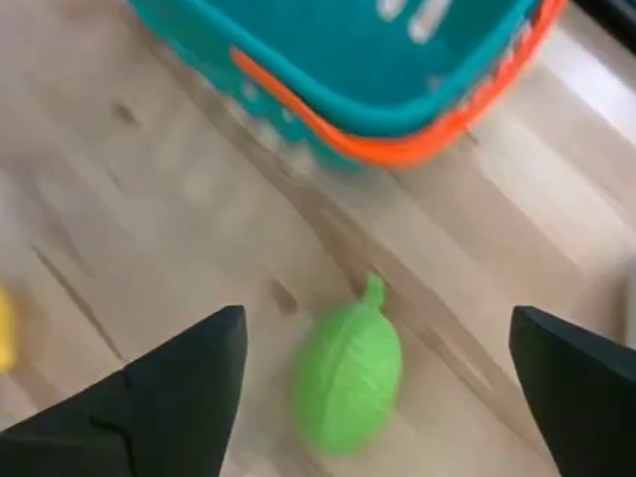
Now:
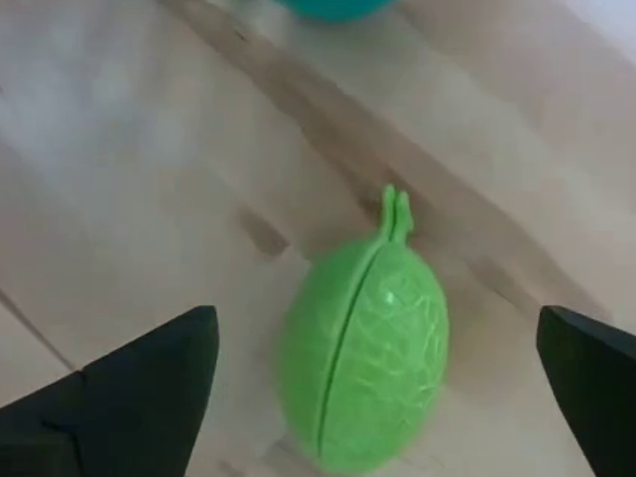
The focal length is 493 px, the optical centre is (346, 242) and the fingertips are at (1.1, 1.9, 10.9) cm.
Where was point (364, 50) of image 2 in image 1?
[365, 193]
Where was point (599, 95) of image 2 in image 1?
[506, 234]
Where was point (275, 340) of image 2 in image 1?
[286, 370]
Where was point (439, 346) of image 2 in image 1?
[396, 373]
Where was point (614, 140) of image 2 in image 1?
[513, 262]
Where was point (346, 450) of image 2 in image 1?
[334, 432]
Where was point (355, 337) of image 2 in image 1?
[347, 359]
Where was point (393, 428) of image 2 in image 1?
[364, 420]
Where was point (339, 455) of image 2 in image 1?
[330, 434]
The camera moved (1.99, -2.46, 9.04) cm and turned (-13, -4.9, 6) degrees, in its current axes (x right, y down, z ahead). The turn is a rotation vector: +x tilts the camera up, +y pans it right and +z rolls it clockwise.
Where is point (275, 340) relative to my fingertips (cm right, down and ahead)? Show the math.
Match in image 1: (286, 370)
Lens distortion: small
Corrected for the turn = (286, 370) rotated by (13, 4.9, -6) degrees = (337, 258)
Disparity in y = 258 - 340 = -82 px
Pixels from centre = 258 - 242 = 16 px
Depth = (focal length * move down - pixels from centre * move ahead) / disparity = (493 * (-2.46) - 16 * 9.04) / (-82) = (-1212.78 - 144.64) / (-82) = -1357.42 / (-82) = 16.6 cm
Right of the camera = (x - centre x) * depth / focal length = (275 - 346) * 16.6 / 493 = -2.4 cm
Down from the camera = (y - centre y) * depth / focal length = (340 - 242) * 16.6 / 493 = 3.3 cm
From the fingertips = (right, down, depth) - fingertips = (-2.4, 3.3, 16.6) - (1.1, 1.9, 10.9) = (-3.5, 1.4, 5.7) cm
Would closing now pinch that exact spot? no
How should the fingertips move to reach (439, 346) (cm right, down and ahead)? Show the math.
Match in image 1: (396, 373)
Lens distortion: small
Corrected for the turn = (396, 373) rotated by (13, 4.9, -6) degrees = (444, 251)
Disparity in y = 251 - 346 = -95 px
Pixels from centre = 251 - 242 = 9 px
Depth = (focal length * move down - pixels from centre * move ahead) / disparity = (493 * (-2.46) - 9 * 9.04) / (-95) = (-1212.78 - 81.36) / (-95) = -1294.14 / (-95) = 13.6 cm
Right of the camera = (x - centre x) * depth / focal length = (439 - 346) * 13.6 / 493 = 2.6 cm
Down from the camera = (y - centre y) * depth / focal length = (346 - 242) * 13.6 / 493 = 2.9 cm
From the fingertips = (right, down, depth) - fingertips = (2.6, 2.9, 13.6) - (1.1, 1.9, 10.9) = (1.5, 1.0, 2.7) cm
Would closing now pinch that exact spot? no
